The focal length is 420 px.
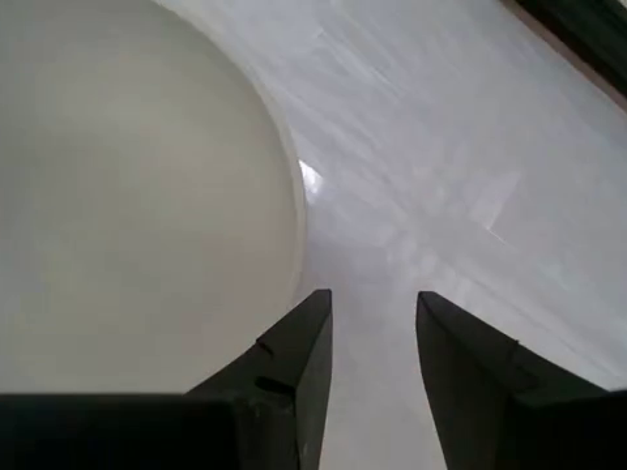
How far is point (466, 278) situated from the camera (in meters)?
0.239

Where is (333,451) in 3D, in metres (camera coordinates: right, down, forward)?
(0.012, 0.121, 0.232)

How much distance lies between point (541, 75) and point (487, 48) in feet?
0.118

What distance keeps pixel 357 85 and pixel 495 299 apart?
0.147m

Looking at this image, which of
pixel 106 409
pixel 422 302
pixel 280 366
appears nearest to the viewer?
pixel 106 409

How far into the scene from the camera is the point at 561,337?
0.791 feet

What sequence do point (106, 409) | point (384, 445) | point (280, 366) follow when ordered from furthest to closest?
point (384, 445)
point (280, 366)
point (106, 409)

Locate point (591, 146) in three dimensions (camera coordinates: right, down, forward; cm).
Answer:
(16.7, -5.3, 24.4)

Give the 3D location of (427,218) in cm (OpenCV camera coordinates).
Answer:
(6.6, -0.9, 23.8)

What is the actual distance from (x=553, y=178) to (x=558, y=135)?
0.026m

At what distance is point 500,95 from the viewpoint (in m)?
0.241

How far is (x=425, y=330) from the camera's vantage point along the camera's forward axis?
0.092 meters

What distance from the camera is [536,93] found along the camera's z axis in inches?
9.53

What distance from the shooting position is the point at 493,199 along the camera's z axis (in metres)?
0.240

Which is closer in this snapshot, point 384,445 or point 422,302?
point 422,302

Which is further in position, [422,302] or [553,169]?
[553,169]

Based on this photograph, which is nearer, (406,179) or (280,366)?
(280,366)

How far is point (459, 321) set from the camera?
8.3 cm

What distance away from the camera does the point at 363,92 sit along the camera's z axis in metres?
0.236

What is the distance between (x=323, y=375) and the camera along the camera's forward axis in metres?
0.080

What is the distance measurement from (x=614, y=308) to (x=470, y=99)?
0.497 feet

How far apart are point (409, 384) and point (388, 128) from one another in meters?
0.146

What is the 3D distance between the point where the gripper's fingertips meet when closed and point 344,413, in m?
0.149

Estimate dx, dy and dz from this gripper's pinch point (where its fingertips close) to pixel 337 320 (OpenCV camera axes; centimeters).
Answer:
(-0.1, 2.9, 12.5)

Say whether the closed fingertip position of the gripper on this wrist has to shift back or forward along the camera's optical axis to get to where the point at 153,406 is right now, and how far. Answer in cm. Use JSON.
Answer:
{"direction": "back", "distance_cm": 7.4}

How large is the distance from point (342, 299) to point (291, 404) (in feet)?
0.597

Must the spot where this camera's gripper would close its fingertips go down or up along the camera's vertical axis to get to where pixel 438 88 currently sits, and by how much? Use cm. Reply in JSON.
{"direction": "up", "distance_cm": 10.4}
